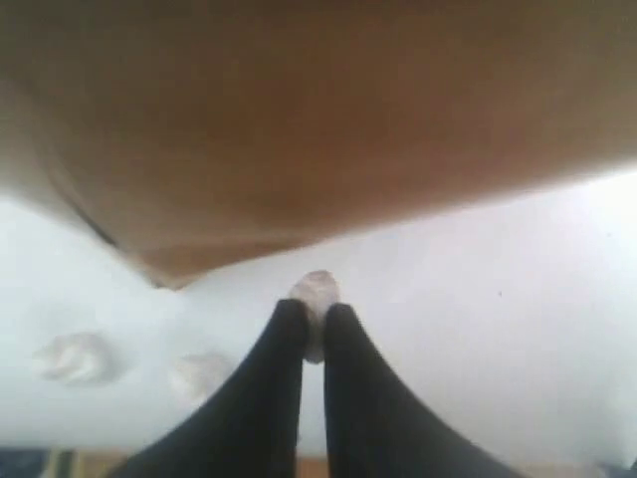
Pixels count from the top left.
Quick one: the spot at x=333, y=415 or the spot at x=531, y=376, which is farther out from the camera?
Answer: The spot at x=531, y=376 is deeper.
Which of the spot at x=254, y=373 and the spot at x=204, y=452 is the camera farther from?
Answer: The spot at x=254, y=373 is the more distant one.
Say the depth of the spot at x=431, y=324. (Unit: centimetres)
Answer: Around 19.4 cm.
